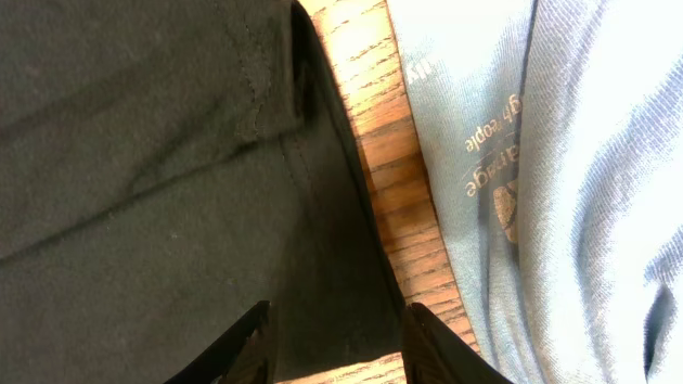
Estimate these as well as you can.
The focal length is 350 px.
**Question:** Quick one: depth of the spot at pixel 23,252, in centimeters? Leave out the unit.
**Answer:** 14.2

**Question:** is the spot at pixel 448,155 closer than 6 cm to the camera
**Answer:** no

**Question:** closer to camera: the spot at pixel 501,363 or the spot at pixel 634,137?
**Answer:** spot at pixel 634,137

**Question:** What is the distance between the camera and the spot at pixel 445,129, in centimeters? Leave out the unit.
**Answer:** 11.0

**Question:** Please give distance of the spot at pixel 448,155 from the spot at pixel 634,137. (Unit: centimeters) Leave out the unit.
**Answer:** 4.6

